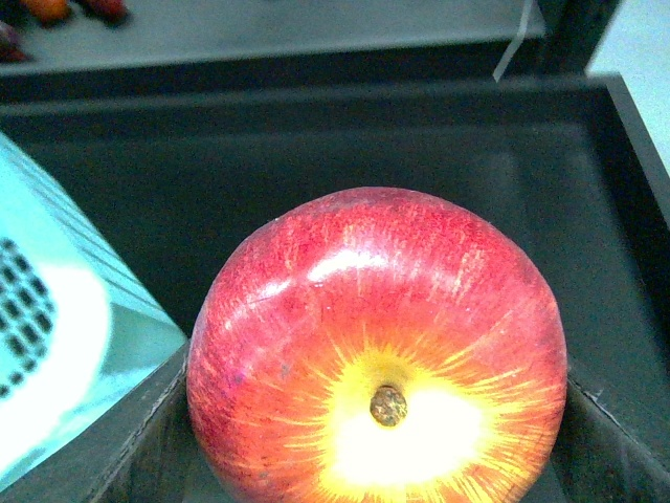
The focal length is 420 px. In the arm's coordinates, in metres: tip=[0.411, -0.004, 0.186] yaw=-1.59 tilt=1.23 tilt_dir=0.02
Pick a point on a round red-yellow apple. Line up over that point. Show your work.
Round red-yellow apple: at (378, 355)
Spot straight below the gripper: (367, 350)
Offset right in the image ≈ 0.002 m
Offset up in the image ≈ -0.018 m
Image right, in the arm's axes = (cos(yaw), sin(yaw)) = (cos(-1.59), sin(-1.59)) = (-0.019, -1.000)
Image up, in the arm's axes = (-sin(yaw), cos(yaw)) = (1.000, -0.019)
Move = offset right · image right + offset up · image up = 0.002 · (-0.019, -1.000) + (-0.018) · (1.000, -0.019) = (-0.018, -0.002) m
Goal = tip + move = (0.411, -0.004) + (-0.018, -0.002) = (0.393, -0.006) m
Length of the move = √((-0.018)² + (-0.002)²) = 0.018 m
Lined up already (within 0.02 m)? 0.018 < 0.02, so yes
